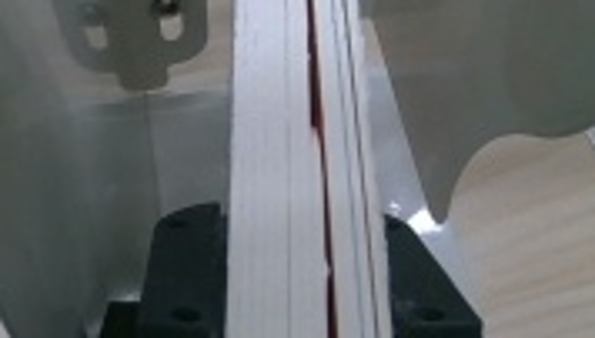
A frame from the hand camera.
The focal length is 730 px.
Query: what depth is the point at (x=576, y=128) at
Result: 0.123 m
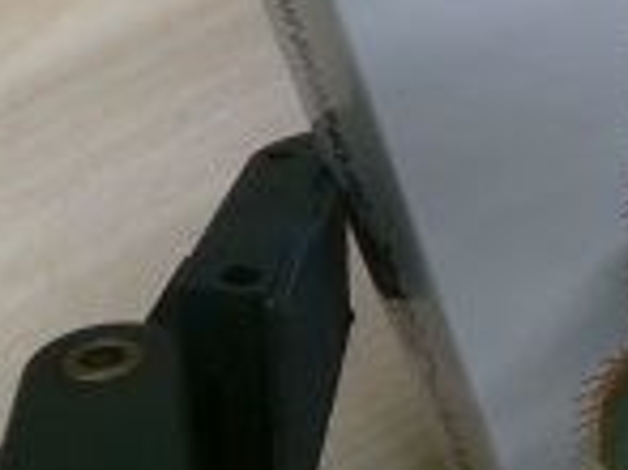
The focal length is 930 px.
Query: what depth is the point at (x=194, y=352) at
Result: 0.074 m
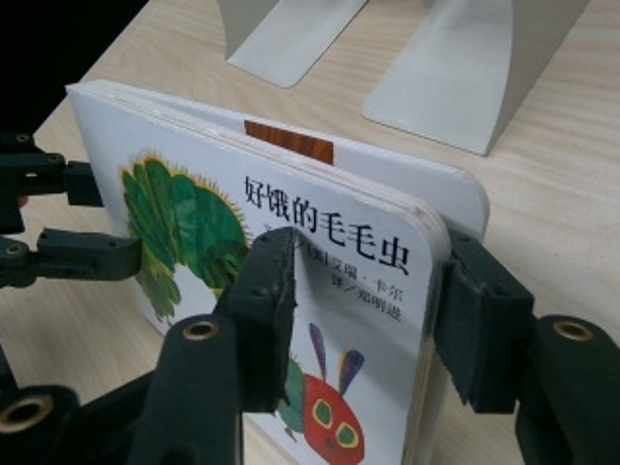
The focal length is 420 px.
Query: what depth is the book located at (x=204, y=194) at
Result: 0.134 m
